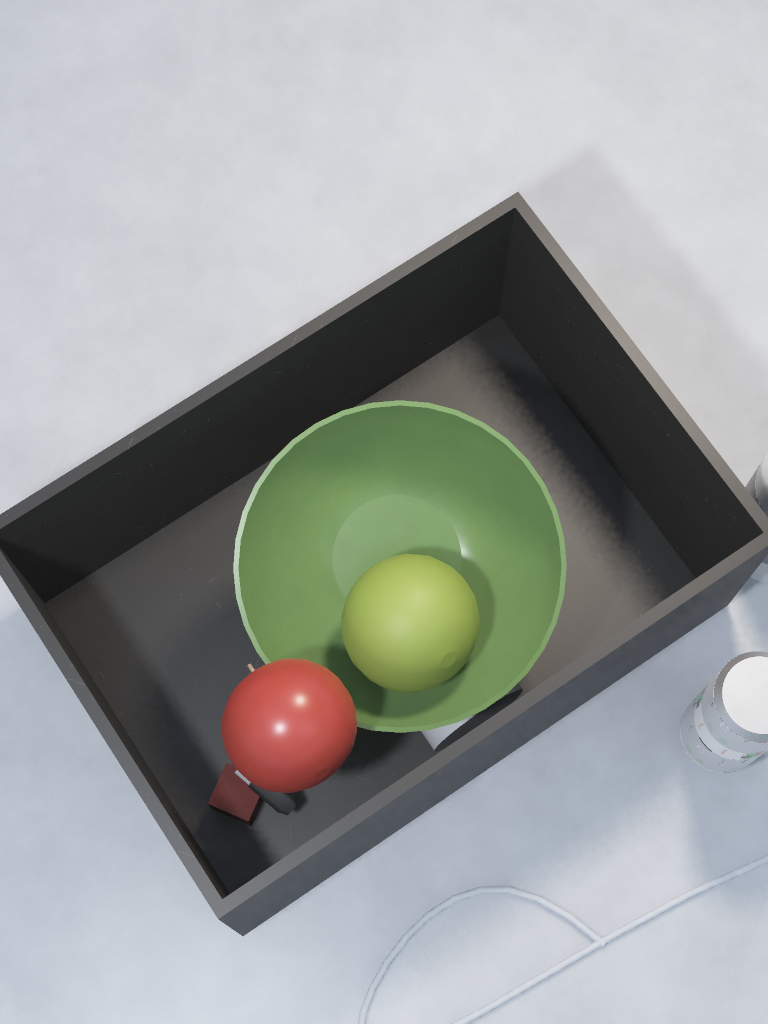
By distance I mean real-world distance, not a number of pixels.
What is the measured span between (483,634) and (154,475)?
22.3 centimetres

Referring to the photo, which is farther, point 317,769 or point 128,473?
point 128,473

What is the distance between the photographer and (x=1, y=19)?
1305 mm

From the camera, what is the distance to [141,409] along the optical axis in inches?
48.01

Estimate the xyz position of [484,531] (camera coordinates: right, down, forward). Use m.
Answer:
(0.061, 0.012, 1.094)

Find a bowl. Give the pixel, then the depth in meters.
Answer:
(388, 509), 1.096 meters

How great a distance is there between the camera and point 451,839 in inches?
44.77

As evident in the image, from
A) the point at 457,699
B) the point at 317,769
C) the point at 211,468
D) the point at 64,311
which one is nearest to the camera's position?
the point at 317,769

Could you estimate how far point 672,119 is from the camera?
128.0 centimetres

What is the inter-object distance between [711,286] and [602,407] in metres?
0.158

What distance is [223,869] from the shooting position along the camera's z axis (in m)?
1.129

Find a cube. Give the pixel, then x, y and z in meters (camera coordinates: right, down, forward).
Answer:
[235, 797], at (-0.092, 0.178, 1.114)

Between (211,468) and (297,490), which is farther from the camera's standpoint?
(211,468)

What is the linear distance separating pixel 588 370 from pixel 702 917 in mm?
351

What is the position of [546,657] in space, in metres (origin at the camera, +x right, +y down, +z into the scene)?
(0.106, 0.095, 1.167)

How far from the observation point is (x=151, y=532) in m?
1.186

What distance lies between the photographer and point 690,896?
1123 millimetres

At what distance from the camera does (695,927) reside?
112.1 cm

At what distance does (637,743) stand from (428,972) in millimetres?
197
